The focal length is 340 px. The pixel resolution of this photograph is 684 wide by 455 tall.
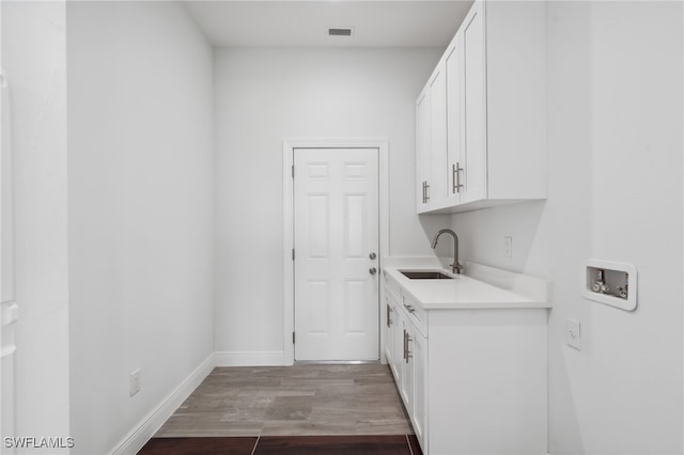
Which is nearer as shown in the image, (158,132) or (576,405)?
(576,405)

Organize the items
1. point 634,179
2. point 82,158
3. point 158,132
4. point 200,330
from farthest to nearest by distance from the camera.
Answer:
point 200,330, point 158,132, point 82,158, point 634,179

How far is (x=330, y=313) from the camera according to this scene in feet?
10.2

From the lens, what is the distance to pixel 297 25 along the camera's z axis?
2746 millimetres

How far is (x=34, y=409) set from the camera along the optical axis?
28.9 inches

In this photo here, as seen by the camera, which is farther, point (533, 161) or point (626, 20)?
point (533, 161)

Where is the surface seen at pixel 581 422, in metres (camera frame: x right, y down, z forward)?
(1.05, 0.86, 1.48)

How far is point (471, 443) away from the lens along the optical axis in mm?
1621

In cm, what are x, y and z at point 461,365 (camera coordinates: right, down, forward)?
(58, 67, 163)

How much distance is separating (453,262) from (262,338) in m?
1.87

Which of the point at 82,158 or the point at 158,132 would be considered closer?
the point at 82,158

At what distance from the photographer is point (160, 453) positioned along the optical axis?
185 centimetres

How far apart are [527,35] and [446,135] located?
70cm

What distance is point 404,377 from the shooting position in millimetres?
2152

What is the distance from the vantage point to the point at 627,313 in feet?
4.12

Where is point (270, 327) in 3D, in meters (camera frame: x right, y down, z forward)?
(-0.65, 0.92, 3.10)

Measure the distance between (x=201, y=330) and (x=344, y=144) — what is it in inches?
80.0

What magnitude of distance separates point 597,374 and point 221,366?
2.79 m

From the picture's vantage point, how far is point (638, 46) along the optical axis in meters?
1.21

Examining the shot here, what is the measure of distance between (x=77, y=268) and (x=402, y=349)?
183cm

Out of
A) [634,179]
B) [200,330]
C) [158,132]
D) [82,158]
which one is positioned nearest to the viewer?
[634,179]

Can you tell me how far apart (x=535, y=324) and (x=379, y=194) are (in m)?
1.75

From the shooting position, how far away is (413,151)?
312cm
